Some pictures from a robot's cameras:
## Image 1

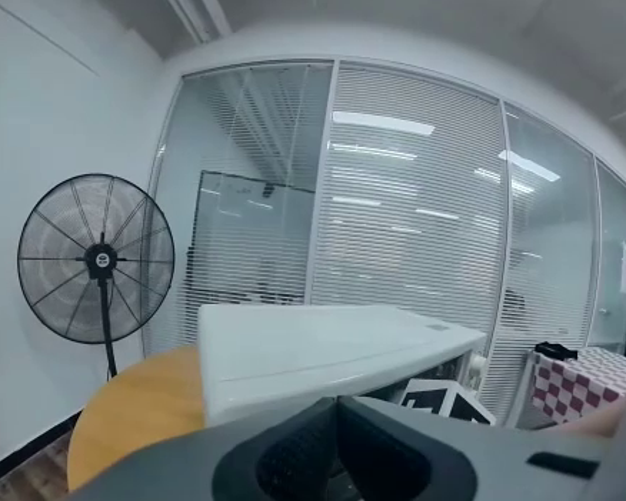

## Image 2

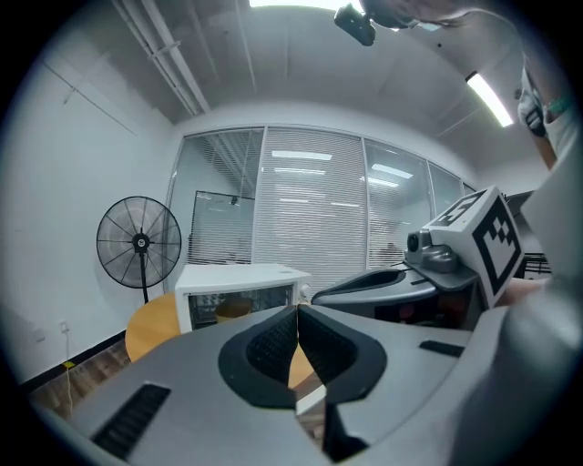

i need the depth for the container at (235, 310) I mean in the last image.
~470 mm

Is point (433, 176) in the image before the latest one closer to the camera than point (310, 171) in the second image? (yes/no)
yes

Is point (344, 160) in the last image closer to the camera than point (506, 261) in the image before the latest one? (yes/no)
no

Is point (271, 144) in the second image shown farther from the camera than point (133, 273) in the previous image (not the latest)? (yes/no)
yes

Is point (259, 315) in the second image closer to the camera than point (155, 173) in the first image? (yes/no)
yes

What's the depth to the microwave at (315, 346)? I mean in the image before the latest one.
~203 mm

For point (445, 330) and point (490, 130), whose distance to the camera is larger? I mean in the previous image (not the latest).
point (490, 130)

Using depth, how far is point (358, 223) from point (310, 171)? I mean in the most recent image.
~684 mm

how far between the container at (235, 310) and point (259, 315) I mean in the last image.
~499 mm

